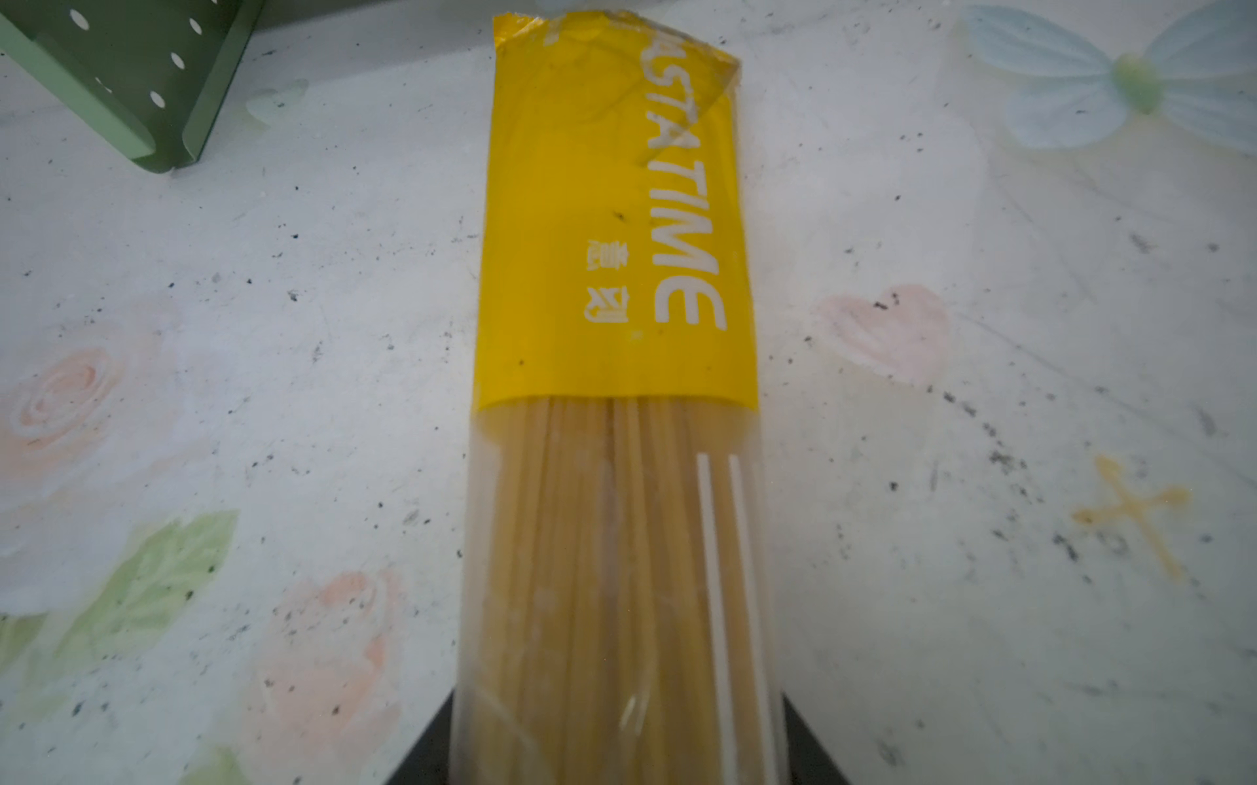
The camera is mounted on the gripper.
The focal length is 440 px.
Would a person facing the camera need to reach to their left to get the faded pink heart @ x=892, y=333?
yes
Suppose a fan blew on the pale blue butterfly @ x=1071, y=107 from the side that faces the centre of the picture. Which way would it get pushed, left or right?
right
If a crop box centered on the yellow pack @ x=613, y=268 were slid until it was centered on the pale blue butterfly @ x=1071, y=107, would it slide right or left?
right
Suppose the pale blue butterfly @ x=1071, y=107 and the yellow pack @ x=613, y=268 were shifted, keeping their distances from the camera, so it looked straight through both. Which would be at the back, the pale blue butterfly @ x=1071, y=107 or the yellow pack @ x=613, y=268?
the pale blue butterfly
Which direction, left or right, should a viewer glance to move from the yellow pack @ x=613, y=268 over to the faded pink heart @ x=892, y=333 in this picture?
right
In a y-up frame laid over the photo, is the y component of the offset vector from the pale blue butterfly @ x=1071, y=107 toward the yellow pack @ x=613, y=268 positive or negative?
negative
